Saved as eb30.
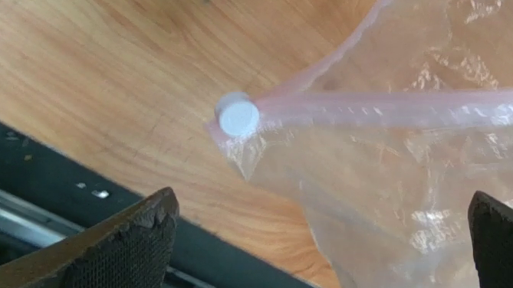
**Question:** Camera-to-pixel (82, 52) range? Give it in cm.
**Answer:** 25.6 cm

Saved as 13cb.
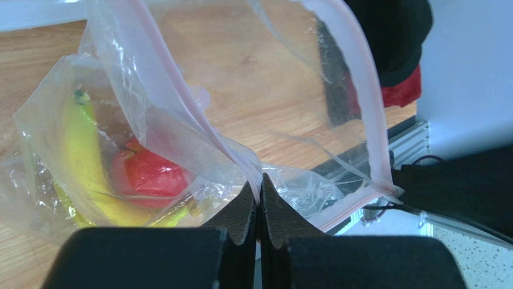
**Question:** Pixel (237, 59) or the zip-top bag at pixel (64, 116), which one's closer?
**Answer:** The zip-top bag at pixel (64, 116)

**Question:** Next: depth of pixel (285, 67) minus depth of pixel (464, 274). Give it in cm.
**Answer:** -170.3 cm

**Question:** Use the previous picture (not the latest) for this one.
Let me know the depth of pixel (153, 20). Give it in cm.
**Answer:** 26.1 cm

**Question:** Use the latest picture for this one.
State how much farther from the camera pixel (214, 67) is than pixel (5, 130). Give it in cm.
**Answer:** 11.1 cm

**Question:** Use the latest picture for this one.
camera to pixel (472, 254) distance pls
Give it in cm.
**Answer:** 204.9 cm

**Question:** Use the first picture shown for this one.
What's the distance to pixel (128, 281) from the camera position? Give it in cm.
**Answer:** 12.1 cm

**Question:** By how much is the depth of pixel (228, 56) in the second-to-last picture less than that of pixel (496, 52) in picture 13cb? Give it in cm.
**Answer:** 32.2 cm

